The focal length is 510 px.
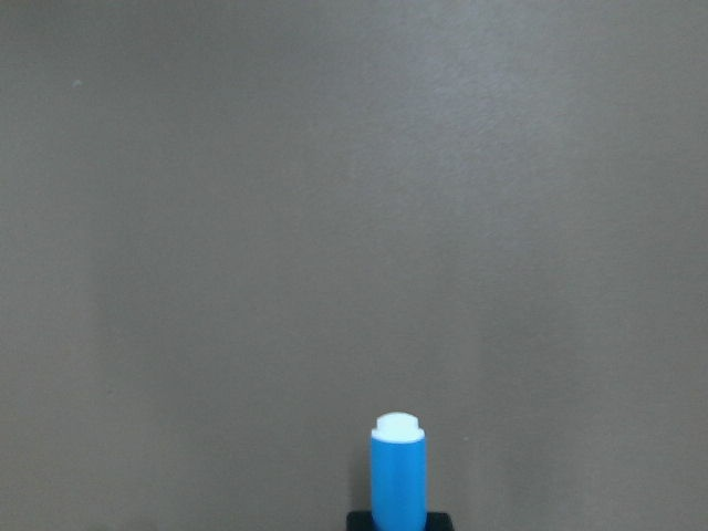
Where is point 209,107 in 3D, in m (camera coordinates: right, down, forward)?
(-0.061, -0.066, 0.217)

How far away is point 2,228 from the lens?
8.49 inches

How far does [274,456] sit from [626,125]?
7.49 inches

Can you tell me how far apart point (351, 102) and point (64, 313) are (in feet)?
0.481

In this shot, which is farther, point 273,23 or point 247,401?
point 273,23

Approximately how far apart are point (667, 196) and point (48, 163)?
0.255 meters

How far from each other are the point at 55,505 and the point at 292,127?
0.178 m

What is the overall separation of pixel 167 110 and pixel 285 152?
5.5 centimetres

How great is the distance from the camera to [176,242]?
8.26 inches

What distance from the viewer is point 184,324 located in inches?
8.07

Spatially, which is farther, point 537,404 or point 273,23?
point 273,23

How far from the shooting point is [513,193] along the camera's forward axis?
20.3 cm

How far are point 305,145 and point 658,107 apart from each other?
0.143m

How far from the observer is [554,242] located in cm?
19.9

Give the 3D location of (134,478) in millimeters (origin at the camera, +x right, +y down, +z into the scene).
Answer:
(-86, 84, 199)

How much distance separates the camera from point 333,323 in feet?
0.658

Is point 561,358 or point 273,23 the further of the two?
point 273,23

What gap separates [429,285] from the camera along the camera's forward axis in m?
0.200

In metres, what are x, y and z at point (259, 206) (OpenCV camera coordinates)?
(-0.039, -0.024, 0.209)

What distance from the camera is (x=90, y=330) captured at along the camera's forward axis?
0.680ft

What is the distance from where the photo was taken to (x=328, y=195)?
20.8cm
